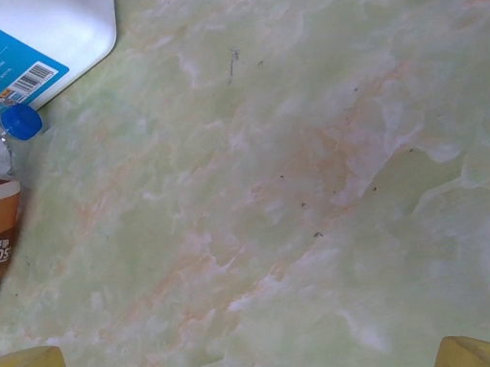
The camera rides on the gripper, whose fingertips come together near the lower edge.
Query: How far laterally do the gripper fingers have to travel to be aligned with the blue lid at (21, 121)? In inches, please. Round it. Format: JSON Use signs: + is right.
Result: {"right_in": -8}
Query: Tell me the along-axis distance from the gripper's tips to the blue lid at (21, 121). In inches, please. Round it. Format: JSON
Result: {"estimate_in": 11}
